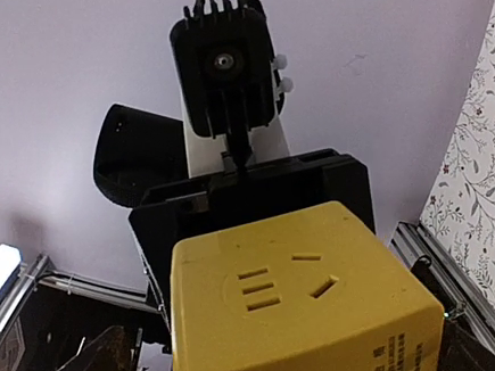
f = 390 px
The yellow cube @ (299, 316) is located 0.9 inches from the end effector's fingertips.
